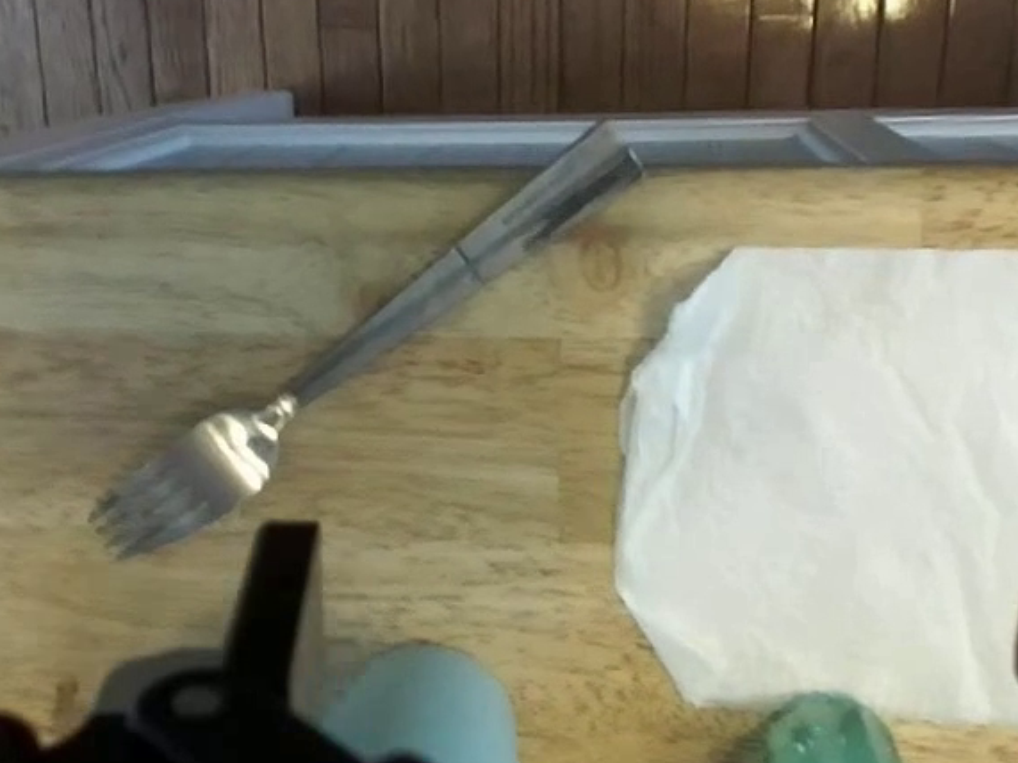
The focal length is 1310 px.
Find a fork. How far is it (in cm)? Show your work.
Location: (204, 478)
Edge pixels: (109, 545), (632, 154)
Span in pixels = sqrt((632 - 109)^2 + (545 - 154)^2) = 653 px
Actual span: about 20.7 cm
Depth = focal length * actual span / span in pixels = 1310 * 20.7 / 653 = 41.5 cm
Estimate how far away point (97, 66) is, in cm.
132.3
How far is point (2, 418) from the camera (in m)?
0.42
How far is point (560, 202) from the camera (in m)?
0.36
